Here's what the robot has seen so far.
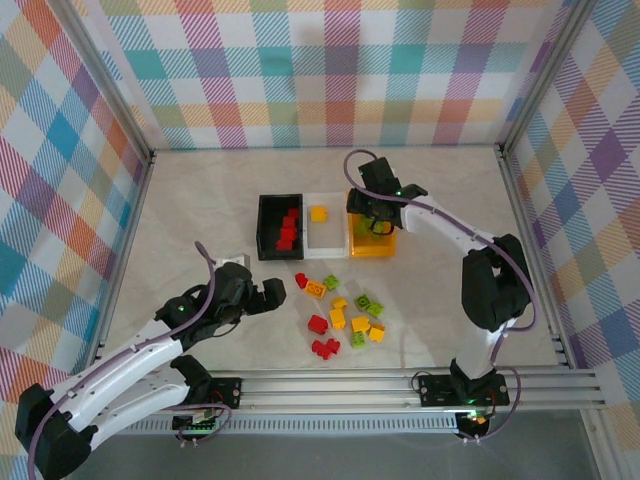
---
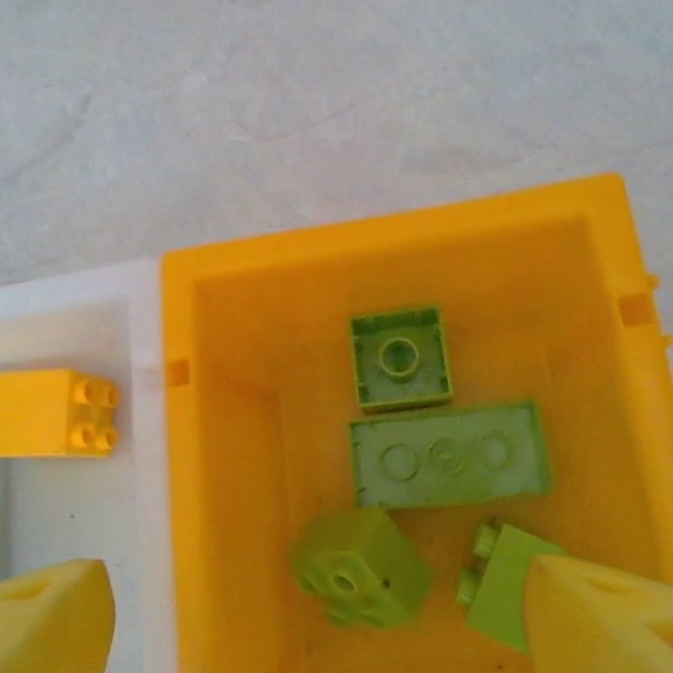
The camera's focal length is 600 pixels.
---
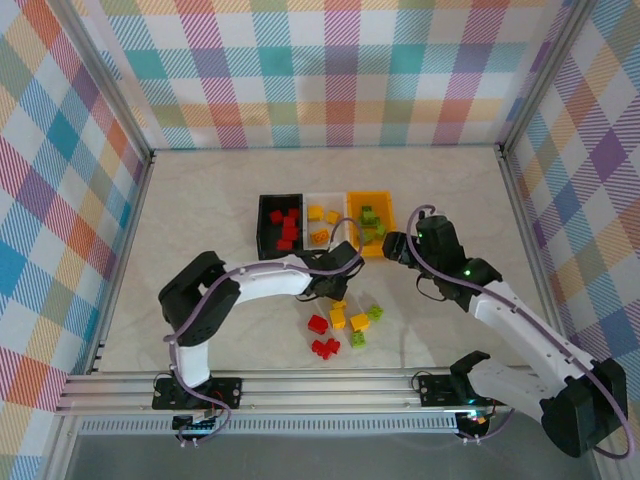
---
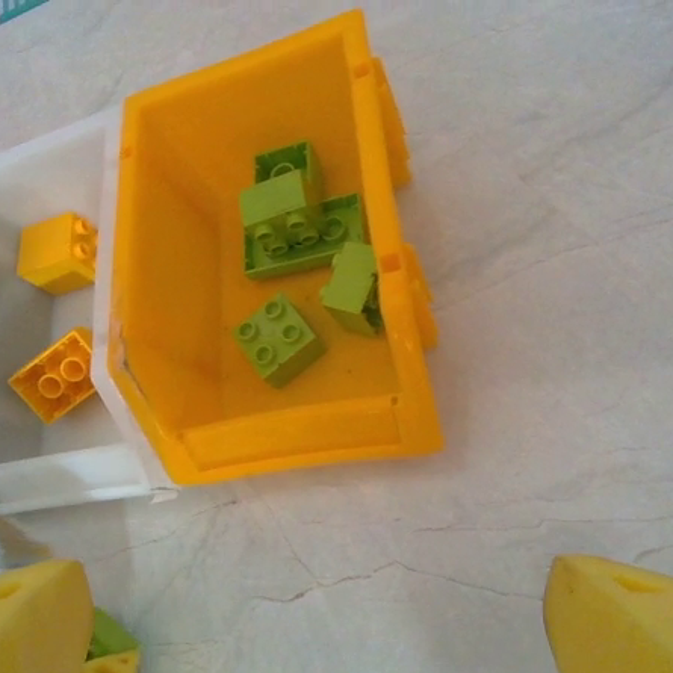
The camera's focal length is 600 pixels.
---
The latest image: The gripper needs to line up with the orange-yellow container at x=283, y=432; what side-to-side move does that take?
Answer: 11 millimeters to the left.
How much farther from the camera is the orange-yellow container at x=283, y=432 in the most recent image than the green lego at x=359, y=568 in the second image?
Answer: 75 millimeters.
